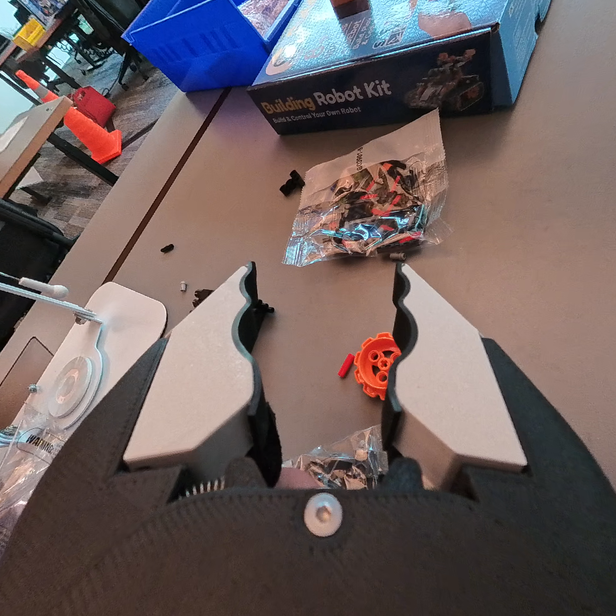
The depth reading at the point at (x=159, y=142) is 52.0 centimetres.
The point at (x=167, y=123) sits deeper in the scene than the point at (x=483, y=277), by 35.2 centimetres.
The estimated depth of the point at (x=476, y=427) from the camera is 6.5 centimetres.
